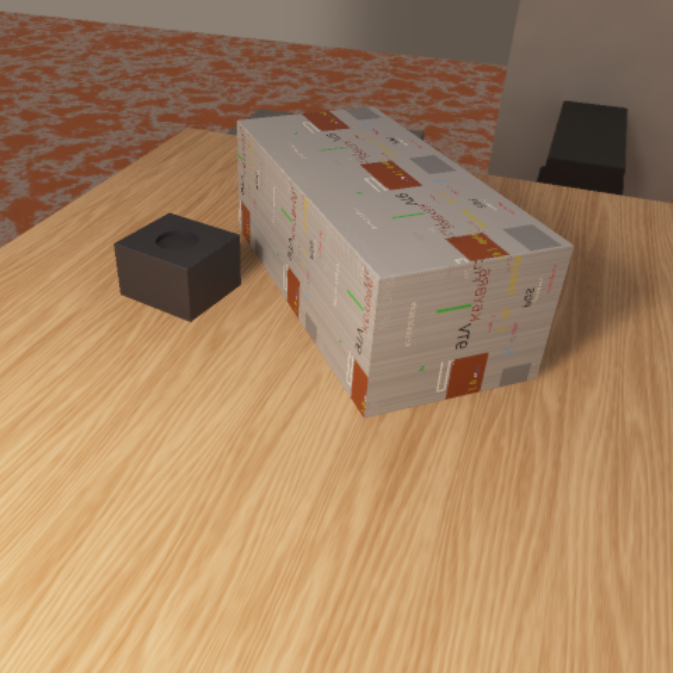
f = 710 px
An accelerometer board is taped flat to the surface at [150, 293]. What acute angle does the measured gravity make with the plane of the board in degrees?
0°

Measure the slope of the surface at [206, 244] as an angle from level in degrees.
0°

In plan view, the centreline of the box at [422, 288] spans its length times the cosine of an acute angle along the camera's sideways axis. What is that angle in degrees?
67°

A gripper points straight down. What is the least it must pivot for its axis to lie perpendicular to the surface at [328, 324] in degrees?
90°

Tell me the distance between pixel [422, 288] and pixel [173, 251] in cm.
19.3 cm

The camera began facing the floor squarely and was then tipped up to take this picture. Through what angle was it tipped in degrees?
55°

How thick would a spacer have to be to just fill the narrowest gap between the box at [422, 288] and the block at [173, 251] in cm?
2.5 cm

